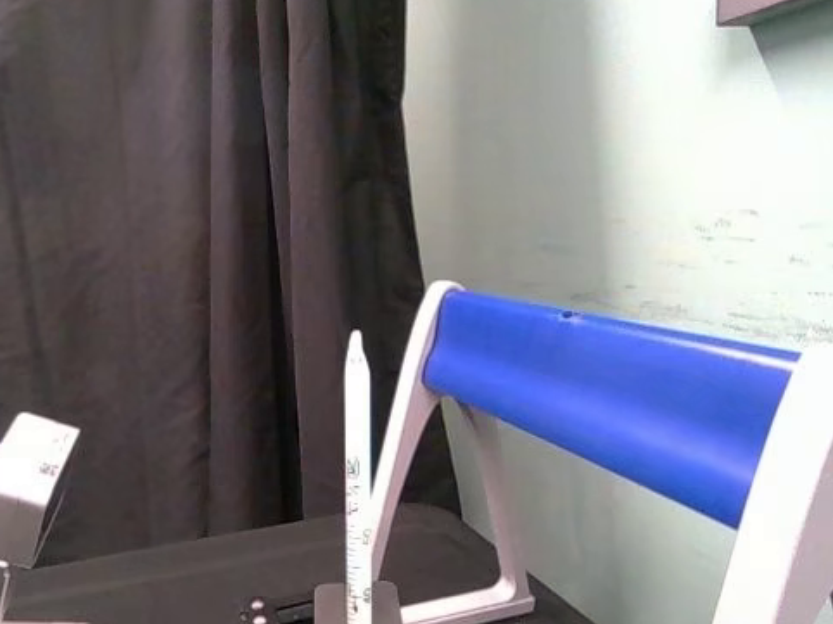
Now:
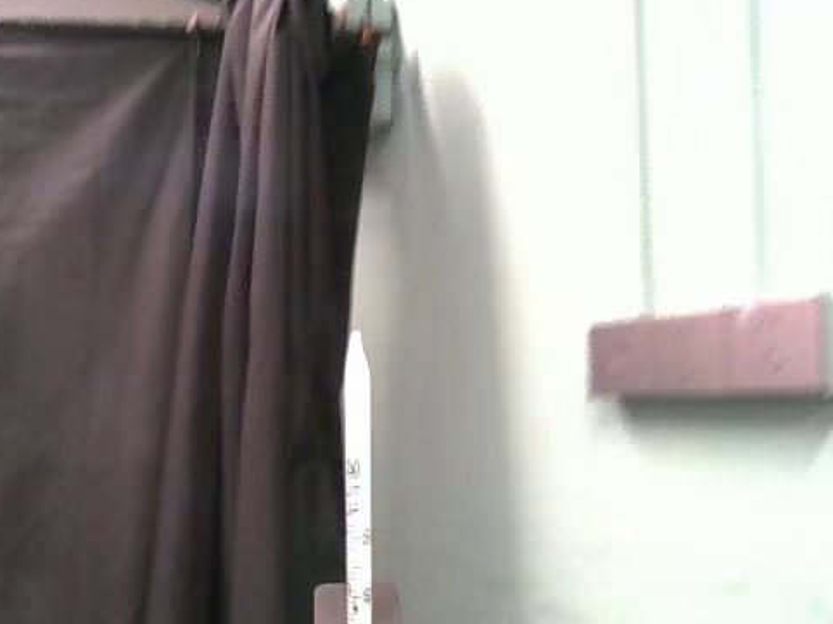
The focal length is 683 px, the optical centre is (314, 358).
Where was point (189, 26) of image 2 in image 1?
out of view
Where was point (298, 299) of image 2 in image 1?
out of view
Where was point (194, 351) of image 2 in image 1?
[228, 63]
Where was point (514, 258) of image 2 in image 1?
out of view
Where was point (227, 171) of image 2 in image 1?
out of view
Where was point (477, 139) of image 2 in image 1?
out of view
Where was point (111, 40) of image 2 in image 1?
out of view
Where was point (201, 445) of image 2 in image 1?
[246, 171]
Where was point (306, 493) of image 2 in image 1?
[366, 214]
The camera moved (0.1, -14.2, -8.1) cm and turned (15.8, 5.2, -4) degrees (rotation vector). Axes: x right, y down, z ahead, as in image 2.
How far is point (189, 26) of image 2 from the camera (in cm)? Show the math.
Same point in image 1: out of view, so can't triangulate
Depth ~ 126.4 cm
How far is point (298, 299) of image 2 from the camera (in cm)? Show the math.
Same point in image 1: out of view, so can't triangulate
Depth ~ 105.1 cm
